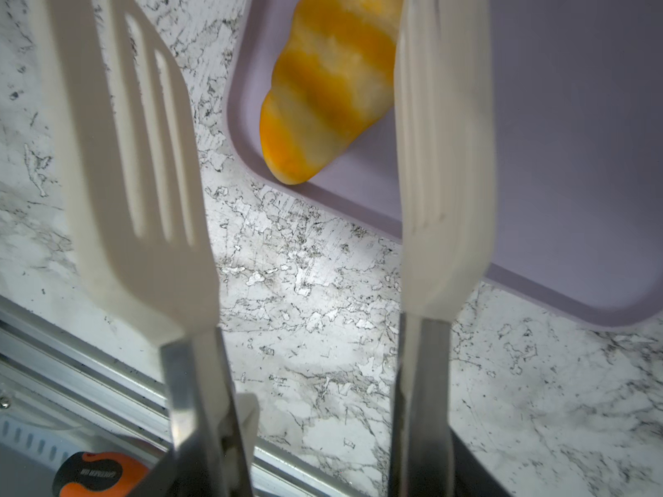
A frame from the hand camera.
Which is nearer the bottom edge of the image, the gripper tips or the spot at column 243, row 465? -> the spot at column 243, row 465
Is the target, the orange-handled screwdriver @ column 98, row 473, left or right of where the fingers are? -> left
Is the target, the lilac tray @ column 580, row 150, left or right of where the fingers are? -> right
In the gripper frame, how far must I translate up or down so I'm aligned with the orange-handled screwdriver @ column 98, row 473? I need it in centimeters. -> 15.5 cm down
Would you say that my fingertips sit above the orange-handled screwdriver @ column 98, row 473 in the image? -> yes
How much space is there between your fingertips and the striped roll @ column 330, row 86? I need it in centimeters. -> about 11.8 cm
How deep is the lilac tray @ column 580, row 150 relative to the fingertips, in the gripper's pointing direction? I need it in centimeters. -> about 9.4 cm
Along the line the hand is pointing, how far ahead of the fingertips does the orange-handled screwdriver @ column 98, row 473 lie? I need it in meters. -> about 0.052 m
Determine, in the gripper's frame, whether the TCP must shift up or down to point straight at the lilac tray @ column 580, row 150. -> up
